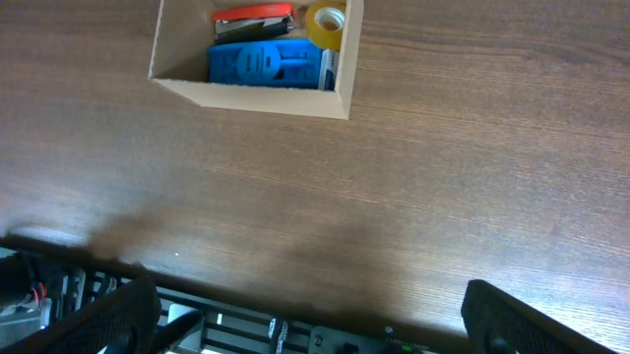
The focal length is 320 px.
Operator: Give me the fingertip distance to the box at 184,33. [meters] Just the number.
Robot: 0.357
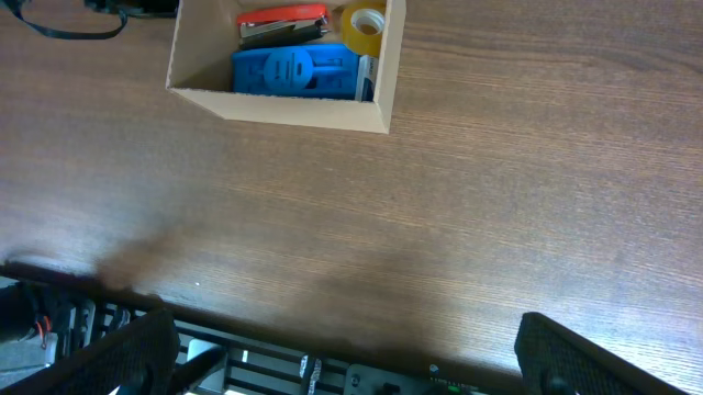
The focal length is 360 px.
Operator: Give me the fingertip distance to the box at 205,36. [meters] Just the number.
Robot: 0.357
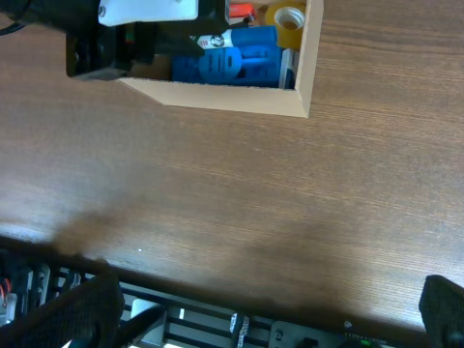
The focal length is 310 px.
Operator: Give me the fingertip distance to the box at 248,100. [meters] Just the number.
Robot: 0.263
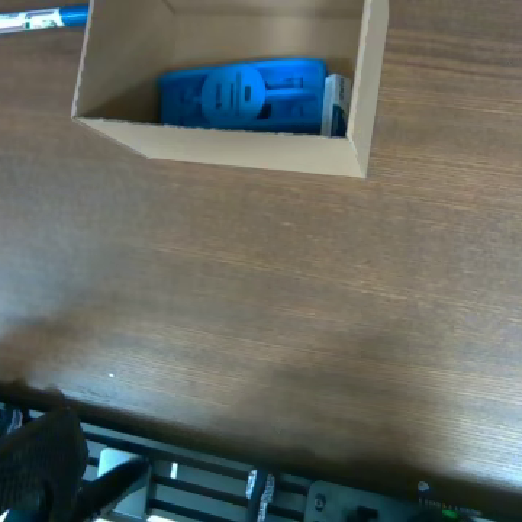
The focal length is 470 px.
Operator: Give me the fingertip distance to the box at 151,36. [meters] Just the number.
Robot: 0.394
